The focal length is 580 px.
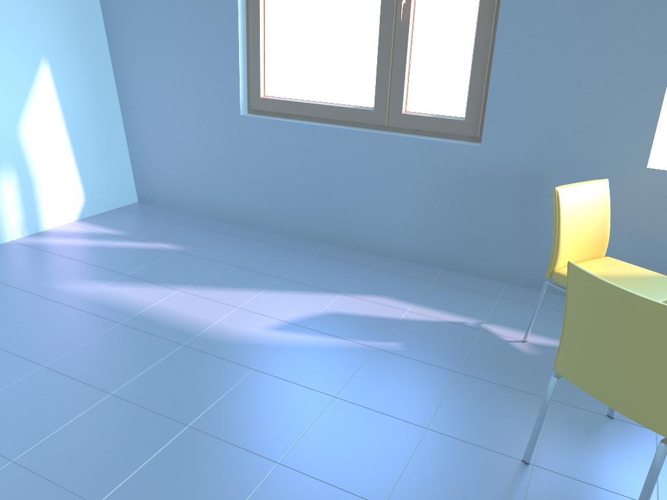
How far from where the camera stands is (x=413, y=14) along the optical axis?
117 inches

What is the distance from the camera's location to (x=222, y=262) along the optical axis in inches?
127

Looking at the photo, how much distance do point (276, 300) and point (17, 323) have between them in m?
1.14

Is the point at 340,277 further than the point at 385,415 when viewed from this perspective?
Yes

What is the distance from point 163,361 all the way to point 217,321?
37 centimetres

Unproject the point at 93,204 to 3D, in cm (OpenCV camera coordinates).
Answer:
(-159, -30, 383)

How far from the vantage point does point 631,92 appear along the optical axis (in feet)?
8.39

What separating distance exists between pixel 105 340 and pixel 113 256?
0.94 m

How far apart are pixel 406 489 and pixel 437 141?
1.86 meters

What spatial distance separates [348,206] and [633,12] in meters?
1.69

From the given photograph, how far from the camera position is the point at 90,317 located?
259 cm

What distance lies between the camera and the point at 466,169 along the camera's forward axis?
9.85 ft

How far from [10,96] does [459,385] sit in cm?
289

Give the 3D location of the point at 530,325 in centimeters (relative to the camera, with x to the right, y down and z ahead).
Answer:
(85, 33, 249)

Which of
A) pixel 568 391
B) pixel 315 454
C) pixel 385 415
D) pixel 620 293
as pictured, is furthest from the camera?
pixel 568 391

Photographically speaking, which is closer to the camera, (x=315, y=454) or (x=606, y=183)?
(x=315, y=454)

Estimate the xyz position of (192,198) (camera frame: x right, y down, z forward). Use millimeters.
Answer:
(-957, -347, 3921)

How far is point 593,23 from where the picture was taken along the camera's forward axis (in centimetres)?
254

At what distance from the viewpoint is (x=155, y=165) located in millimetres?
3978

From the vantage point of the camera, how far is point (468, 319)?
8.89ft

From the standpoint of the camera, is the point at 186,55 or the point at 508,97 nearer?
the point at 508,97

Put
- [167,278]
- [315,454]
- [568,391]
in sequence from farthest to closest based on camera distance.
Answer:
[167,278]
[568,391]
[315,454]

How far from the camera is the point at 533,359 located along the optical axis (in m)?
2.41
